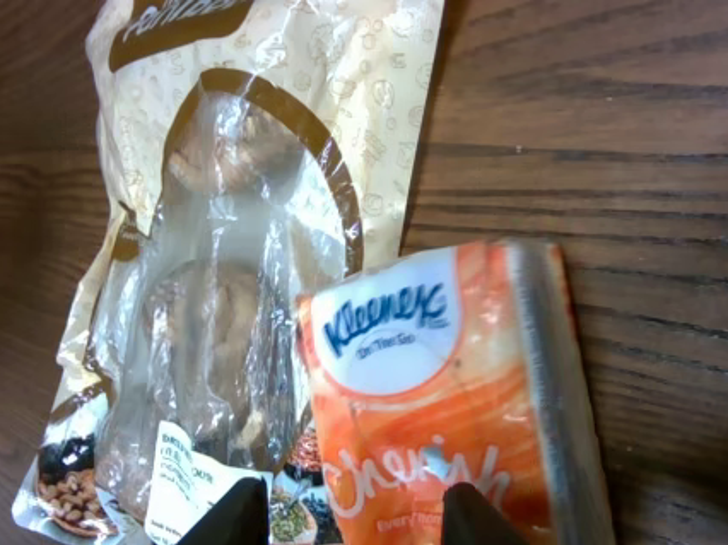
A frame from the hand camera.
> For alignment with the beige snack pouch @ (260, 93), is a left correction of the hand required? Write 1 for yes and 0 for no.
1
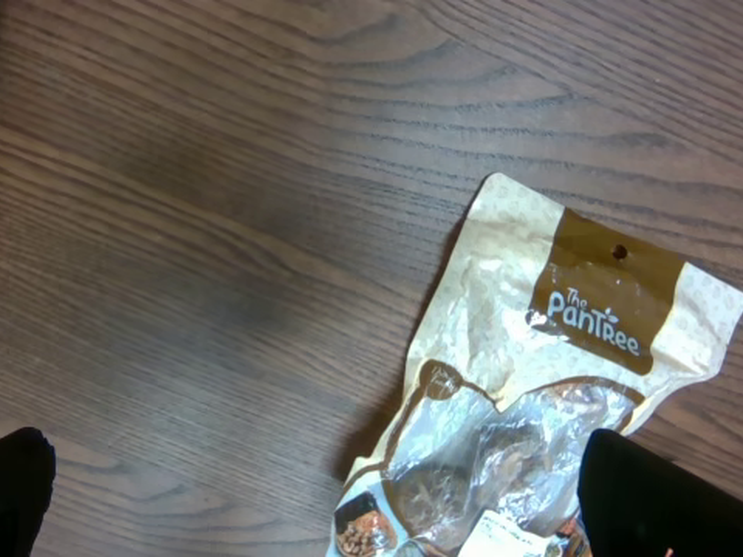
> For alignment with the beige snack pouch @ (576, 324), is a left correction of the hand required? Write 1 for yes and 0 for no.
0
